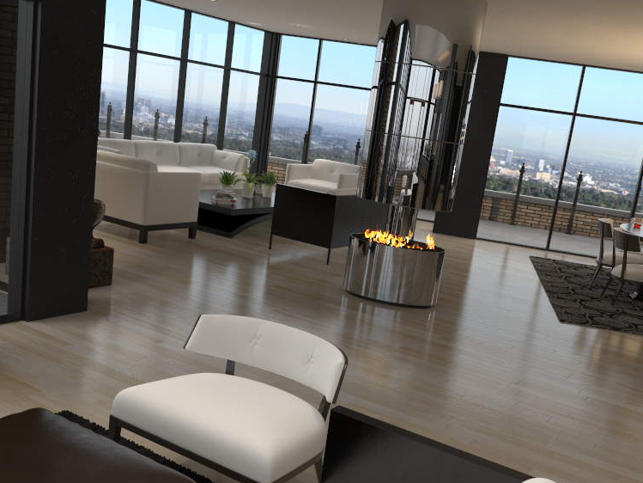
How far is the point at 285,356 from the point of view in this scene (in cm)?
329

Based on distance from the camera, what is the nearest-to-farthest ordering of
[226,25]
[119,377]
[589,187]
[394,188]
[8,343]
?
[119,377] → [8,343] → [394,188] → [589,187] → [226,25]

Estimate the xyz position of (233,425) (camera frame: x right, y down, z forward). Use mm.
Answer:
(-328, 683, 2784)

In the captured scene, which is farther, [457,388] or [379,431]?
[457,388]

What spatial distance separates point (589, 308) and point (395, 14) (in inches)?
139

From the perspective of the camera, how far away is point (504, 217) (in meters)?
11.5

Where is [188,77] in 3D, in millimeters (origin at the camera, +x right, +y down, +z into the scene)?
(-1987, -2436, 11572)

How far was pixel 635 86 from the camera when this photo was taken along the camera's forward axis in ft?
35.7

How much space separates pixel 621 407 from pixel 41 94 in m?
4.20

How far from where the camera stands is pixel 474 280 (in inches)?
331

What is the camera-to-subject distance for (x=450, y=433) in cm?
408

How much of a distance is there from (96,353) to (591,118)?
872 cm

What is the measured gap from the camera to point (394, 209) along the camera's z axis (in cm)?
680

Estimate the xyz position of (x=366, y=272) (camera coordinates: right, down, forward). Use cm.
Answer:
(41, 28, 679)

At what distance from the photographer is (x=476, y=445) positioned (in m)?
3.96

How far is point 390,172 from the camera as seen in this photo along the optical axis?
6.60 metres

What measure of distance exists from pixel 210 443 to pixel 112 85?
27.9 ft

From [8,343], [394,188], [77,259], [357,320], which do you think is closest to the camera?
[8,343]

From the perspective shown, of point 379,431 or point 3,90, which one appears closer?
point 379,431

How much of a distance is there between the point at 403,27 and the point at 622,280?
3629 millimetres

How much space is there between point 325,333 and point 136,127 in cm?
631

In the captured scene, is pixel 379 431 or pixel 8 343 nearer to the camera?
pixel 379 431

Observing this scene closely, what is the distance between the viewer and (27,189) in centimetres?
490
